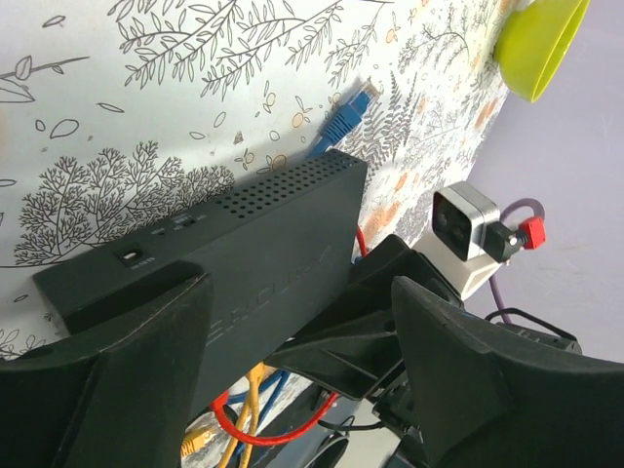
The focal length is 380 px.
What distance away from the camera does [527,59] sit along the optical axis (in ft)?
1.265

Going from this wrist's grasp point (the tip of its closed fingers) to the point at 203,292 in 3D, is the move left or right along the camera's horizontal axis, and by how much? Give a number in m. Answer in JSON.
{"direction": "left", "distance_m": 0.035}

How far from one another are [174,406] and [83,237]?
0.067 meters

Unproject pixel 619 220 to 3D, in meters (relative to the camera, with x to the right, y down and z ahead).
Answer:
(0.487, -0.026, 0.583)

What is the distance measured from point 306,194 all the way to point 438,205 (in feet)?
0.438

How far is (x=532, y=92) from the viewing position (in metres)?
0.402

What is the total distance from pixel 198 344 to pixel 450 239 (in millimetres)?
198

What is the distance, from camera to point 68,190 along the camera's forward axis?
0.393 feet

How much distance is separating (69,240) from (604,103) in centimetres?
70.4

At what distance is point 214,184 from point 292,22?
77mm

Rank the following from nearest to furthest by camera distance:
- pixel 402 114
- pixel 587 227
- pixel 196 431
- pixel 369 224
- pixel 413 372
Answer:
pixel 413 372 → pixel 196 431 → pixel 402 114 → pixel 369 224 → pixel 587 227

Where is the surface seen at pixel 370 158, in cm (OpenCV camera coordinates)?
(5.0, -6.1, 29.2)

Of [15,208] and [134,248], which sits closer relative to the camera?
[15,208]

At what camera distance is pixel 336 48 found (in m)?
0.194

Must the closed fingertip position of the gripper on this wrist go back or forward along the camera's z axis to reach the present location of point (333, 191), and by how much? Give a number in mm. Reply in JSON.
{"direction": "forward", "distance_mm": 40}

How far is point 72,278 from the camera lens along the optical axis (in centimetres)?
12.1

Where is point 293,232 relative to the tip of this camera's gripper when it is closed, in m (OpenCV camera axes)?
(-0.003, -0.020, 0.029)

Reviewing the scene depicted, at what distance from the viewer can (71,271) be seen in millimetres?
123

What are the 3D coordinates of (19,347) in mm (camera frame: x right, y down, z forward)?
(-100, 39, 133)

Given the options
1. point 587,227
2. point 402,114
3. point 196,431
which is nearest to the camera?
point 196,431

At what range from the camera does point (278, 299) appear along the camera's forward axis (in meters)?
0.199

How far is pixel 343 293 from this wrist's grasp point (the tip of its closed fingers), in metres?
0.126

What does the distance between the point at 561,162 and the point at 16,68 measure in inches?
27.99

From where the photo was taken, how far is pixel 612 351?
636mm

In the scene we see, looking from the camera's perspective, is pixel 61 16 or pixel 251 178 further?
pixel 251 178

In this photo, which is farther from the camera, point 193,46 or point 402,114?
point 402,114

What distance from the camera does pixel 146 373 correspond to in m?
0.089
